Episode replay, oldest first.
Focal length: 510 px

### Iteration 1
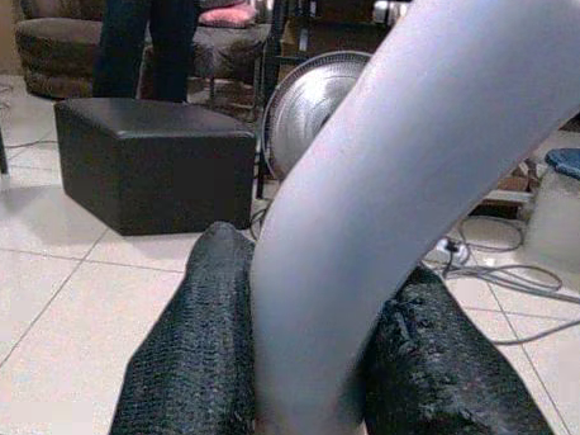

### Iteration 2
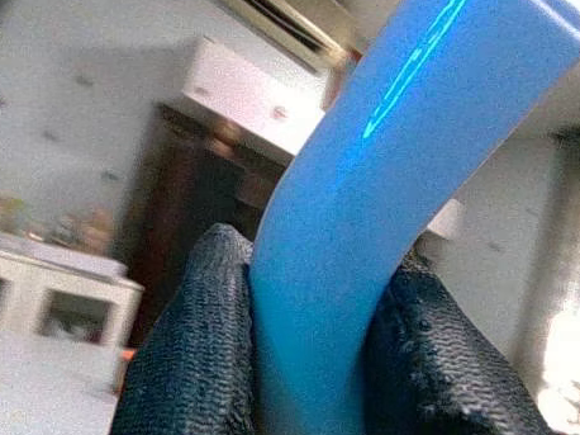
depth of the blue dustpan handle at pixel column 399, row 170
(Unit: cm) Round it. 7
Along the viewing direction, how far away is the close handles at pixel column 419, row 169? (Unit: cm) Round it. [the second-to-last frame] 6
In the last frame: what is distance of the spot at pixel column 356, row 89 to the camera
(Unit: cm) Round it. 7
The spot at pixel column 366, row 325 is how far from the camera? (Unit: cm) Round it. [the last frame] 7
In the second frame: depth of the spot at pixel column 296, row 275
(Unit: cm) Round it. 7
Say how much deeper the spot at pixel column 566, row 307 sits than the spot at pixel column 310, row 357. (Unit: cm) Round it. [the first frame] 115
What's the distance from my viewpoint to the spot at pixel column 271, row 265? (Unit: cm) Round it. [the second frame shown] 8
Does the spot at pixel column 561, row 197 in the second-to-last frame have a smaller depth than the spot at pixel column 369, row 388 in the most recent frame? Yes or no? no
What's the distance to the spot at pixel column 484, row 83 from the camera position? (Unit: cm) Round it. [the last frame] 7
